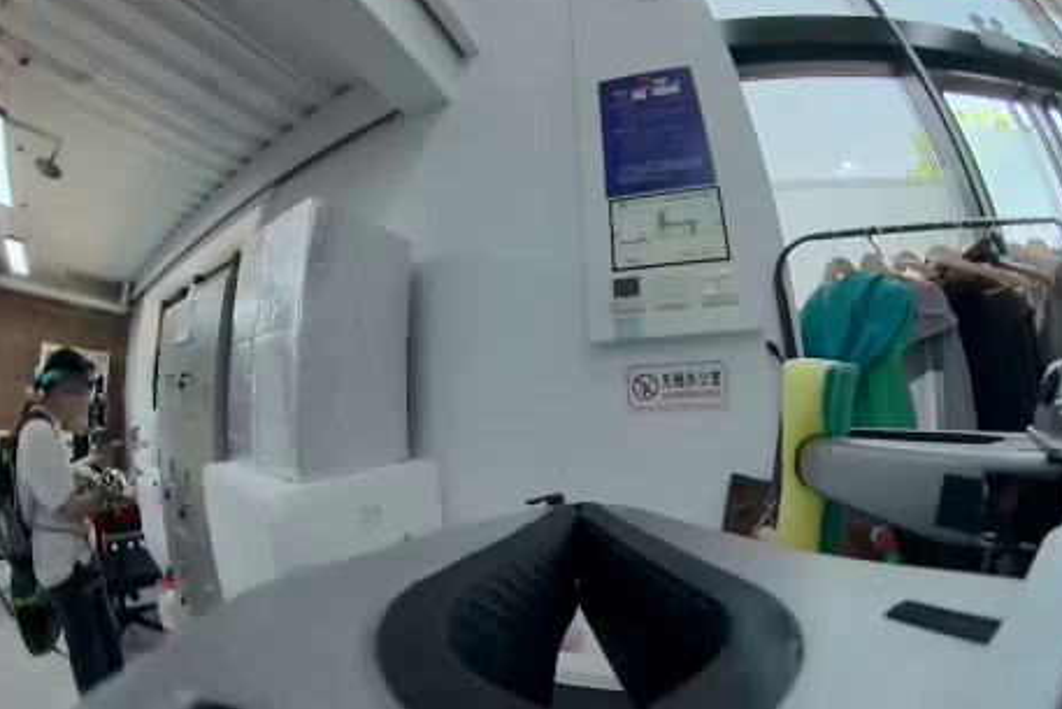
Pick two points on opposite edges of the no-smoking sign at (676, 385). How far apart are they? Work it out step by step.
True size ≈ 24.4 cm
Endpoints: (628, 387), (725, 384)
Size in pixels = sqrt((725 - 628)^2 + (387 - 384)^2) = 97 px
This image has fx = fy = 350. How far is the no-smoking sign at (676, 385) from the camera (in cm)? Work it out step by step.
Distance from the camera = focal length * true size / size in pixels = 350 * 24.4 / 97 = 88.0 cm
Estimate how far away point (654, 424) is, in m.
0.851
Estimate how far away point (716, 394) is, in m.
0.818
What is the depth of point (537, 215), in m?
1.046
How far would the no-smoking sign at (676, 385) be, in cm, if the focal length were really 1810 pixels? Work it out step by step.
Distance from the camera = focal length * true size / size in pixels = 1810 * 24.4 / 97 = 455.3 cm
